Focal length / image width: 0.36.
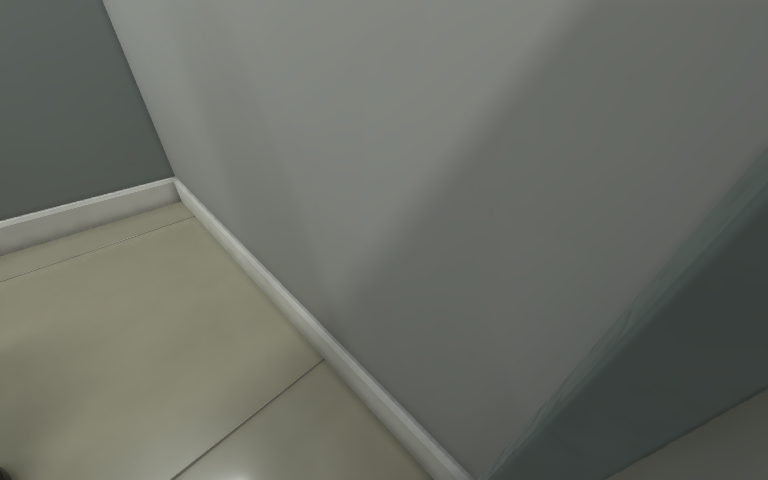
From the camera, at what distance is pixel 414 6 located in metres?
0.213

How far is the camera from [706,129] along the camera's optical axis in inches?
5.49

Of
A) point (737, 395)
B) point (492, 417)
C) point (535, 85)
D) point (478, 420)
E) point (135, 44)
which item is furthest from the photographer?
point (135, 44)

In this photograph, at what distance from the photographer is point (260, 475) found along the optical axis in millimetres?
517

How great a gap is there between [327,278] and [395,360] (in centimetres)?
17.9

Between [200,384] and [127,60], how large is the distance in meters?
0.982

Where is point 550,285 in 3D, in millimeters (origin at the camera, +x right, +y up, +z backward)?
(129, -35, -228)

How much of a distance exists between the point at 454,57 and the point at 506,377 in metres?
0.298

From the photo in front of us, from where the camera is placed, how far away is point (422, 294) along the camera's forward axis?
348 millimetres

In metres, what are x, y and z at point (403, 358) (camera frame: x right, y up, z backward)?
(0.030, -0.179, -0.447)

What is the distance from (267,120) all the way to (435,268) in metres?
0.332

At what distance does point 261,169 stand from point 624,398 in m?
0.550

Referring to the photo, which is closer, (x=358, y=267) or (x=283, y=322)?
(x=358, y=267)

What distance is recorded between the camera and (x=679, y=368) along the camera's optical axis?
0.120 meters

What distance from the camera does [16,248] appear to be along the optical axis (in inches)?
35.92

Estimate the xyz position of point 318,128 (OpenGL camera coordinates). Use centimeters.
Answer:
(-7.9, 13.4, -35.6)

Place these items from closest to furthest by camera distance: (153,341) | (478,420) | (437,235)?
(437,235) < (478,420) < (153,341)

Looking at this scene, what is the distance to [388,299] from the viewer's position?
40.7cm

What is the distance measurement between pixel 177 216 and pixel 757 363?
1.357m

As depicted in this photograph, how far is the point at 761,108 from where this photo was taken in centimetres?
12.6

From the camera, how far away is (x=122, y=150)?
99.6cm

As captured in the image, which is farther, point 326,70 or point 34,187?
point 34,187

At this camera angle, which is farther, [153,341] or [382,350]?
[153,341]
